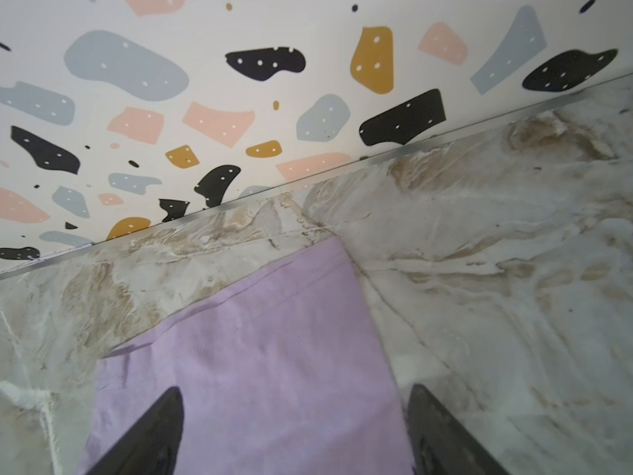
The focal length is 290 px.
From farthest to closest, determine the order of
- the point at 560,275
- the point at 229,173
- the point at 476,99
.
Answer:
the point at 229,173 > the point at 476,99 > the point at 560,275

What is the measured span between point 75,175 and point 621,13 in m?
0.357

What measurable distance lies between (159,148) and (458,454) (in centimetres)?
22.3

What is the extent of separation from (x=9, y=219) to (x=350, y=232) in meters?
0.305

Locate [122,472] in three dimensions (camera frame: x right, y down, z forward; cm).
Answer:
(-4.2, 4.7, 6.1)

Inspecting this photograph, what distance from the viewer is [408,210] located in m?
0.185

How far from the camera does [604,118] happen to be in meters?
0.174

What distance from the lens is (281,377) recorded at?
0.165m

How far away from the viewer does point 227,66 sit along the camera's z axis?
0.526 ft

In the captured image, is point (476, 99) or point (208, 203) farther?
point (208, 203)

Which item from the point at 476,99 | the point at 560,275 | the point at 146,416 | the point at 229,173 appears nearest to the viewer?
the point at 146,416

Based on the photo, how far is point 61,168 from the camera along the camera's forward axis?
0.205 metres

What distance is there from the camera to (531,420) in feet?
0.430

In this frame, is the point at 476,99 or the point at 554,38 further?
the point at 476,99

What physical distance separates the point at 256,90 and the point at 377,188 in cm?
9.6

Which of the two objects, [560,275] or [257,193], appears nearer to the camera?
[560,275]

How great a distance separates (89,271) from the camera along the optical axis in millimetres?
244

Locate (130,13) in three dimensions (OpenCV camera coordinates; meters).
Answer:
(-0.090, -0.101, 0.133)

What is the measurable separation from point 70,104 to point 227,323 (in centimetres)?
15.8

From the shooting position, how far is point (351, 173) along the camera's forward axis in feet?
0.678

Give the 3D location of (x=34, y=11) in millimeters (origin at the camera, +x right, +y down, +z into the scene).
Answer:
(-133, -99, 126)

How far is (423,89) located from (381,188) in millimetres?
63

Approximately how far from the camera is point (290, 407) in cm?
15.8
